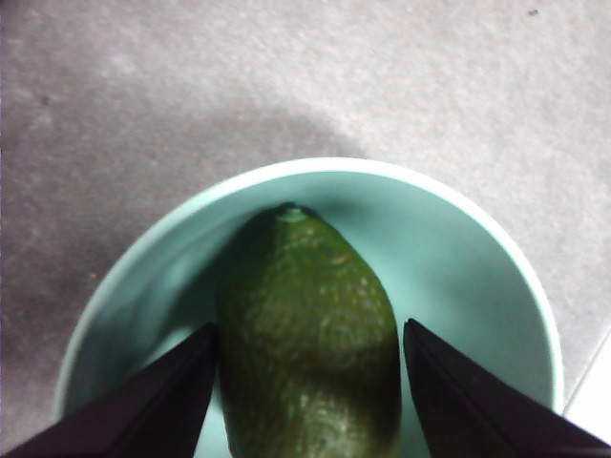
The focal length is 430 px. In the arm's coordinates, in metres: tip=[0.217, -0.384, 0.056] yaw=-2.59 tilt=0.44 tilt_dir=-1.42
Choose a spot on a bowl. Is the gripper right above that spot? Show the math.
Bowl: at (452, 272)
Where the gripper would land: (316, 333)
Error right in the image: about 0.041 m
Error up in the image: about 0.017 m
Image right, in the arm's axes = (cos(yaw), sin(yaw)) = (cos(-2.59), sin(-2.59)) = (-0.852, -0.524)
Image up, in the arm's axes = (-sin(yaw), cos(yaw)) = (0.524, -0.852)
Move = error right * image right + error up * image up = 0.041 * (-0.852, -0.524) + 0.017 * (0.524, -0.852) = (-0.026, -0.036) m
New position = tip + move = (0.217, -0.384) + (-0.026, -0.036) = (0.191, -0.420) m
Length of the move = sqrt((-0.026)^2 + (-0.036)^2) = 0.044 m
Lined up (within 0.02 m)? 0.044 >= 0.02, so no
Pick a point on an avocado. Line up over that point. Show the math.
Avocado: at (308, 343)
Where the gripper would land: (316, 333)
Error right in the image: about -0.007 m
Error up in the image: about 0.004 m
Image right, in the arm's axes = (cos(yaw), sin(yaw)) = (cos(-2.59), sin(-2.59)) = (-0.852, -0.524)
Image up, in the arm's axes = (-sin(yaw), cos(yaw)) = (0.524, -0.852)
Move = error right * image right + error up * image up = -0.007 * (-0.852, -0.524) + 0.004 * (0.524, -0.852) = (0.008, 0.000) m
New position = tip + move = (0.217, -0.384) + (0.008, 0.000) = (0.225, -0.384) m
Length of the move = sqrt(0.008^2 + 0.000^2) = 0.008 m
Lined up to begin with (within 0.02 m)? 0.008 < 0.02, so yes
